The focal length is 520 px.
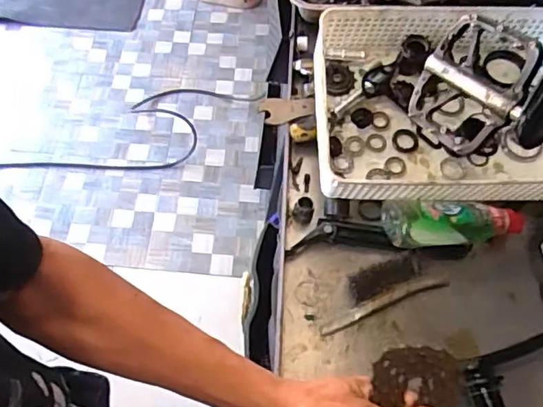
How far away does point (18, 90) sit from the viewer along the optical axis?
6.166 ft

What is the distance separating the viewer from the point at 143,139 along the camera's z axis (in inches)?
70.24

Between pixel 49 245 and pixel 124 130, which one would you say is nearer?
pixel 49 245

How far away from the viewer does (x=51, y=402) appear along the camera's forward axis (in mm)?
356

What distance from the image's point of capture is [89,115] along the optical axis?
1815 mm

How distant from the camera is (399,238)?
645 millimetres

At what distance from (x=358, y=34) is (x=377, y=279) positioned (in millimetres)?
337

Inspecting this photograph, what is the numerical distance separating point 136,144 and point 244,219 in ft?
1.567

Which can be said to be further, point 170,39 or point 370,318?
point 170,39

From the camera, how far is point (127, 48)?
198.4cm

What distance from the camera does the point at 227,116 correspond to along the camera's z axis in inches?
73.36

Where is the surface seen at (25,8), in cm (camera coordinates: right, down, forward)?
(-99.9, -79.7, 200.7)

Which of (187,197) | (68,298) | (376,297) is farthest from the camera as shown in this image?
(187,197)

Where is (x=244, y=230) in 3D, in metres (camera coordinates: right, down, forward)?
(-0.087, 0.082, 1.622)

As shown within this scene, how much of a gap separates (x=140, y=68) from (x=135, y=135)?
322 mm

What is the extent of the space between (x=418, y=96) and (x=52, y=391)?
395 mm

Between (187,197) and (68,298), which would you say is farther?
(187,197)

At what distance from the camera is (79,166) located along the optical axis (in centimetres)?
172.2

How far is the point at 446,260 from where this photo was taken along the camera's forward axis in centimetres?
68.6

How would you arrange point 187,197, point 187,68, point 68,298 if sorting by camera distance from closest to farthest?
point 68,298 → point 187,197 → point 187,68

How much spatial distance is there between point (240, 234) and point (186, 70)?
74.1 cm

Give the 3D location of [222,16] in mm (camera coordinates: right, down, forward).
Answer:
(-193, -743, 2049)

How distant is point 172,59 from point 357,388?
1.760 metres
